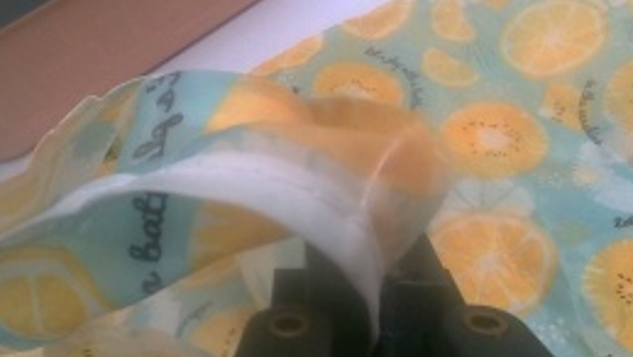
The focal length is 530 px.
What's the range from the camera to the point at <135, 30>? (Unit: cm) 32.1 centimetres.
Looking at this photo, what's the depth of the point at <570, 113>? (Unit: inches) 9.5 inches.
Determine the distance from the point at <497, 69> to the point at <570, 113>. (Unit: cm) 4.4 centimetres.
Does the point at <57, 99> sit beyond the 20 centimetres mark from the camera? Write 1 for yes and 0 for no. 1
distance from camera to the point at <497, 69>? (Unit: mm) 268 millimetres.
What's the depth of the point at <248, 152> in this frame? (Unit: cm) 9.3 centimetres.
